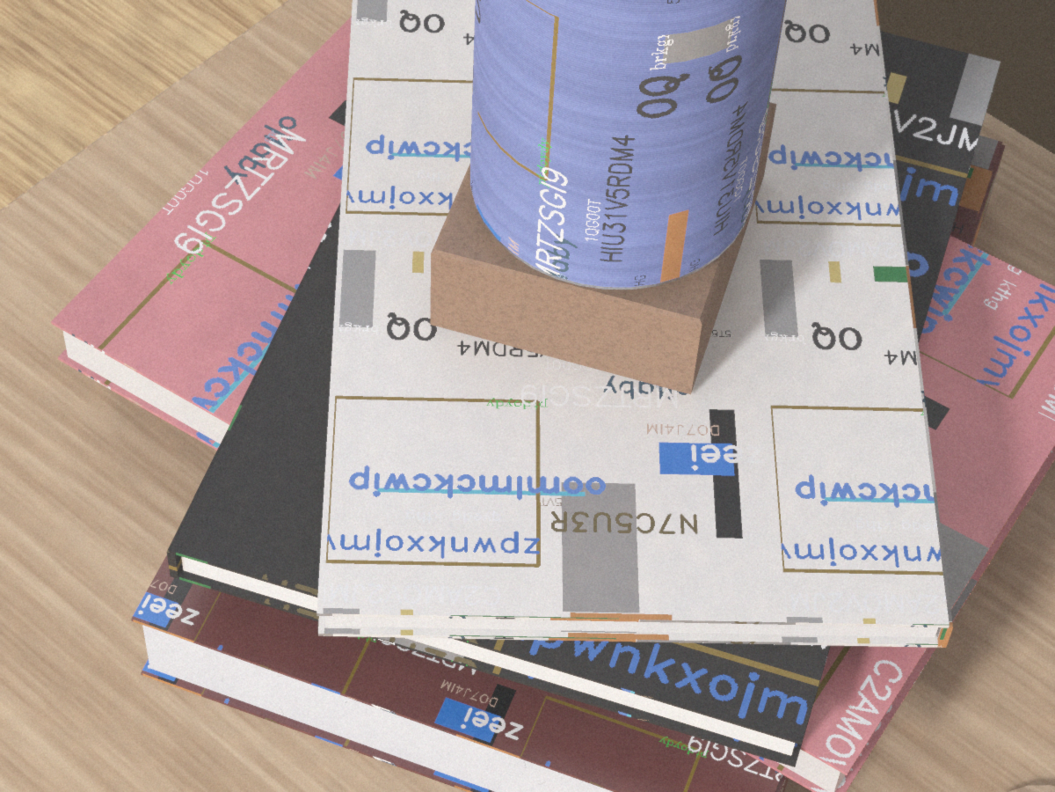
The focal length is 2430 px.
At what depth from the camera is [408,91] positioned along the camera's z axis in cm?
62.4

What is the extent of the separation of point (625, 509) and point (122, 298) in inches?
5.71

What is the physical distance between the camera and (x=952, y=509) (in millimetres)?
580

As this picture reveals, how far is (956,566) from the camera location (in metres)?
0.570

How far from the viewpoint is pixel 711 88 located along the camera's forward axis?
1.641ft

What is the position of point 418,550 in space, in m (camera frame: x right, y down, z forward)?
(-0.024, 0.034, 0.542)

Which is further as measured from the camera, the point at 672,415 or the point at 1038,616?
the point at 1038,616

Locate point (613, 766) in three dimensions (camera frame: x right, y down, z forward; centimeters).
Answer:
(2.0, 8.4, 55.3)

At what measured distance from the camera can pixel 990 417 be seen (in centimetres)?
59.6

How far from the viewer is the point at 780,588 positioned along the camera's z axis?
54.0cm

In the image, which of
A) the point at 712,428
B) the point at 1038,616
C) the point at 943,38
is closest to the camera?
the point at 712,428

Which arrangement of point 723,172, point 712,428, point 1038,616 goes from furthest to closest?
point 1038,616, point 712,428, point 723,172

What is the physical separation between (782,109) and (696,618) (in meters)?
0.156

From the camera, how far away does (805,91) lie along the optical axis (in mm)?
630

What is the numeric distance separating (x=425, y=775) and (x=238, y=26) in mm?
1179

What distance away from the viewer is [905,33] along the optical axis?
953mm

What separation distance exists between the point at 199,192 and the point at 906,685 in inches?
8.67

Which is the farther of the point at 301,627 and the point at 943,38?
the point at 943,38

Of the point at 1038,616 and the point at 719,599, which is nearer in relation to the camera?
the point at 719,599

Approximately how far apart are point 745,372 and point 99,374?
0.535 feet

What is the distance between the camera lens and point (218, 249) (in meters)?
0.618

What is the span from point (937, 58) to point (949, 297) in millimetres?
74

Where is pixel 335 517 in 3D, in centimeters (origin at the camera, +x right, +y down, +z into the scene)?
(-4.3, 2.7, 54.6)
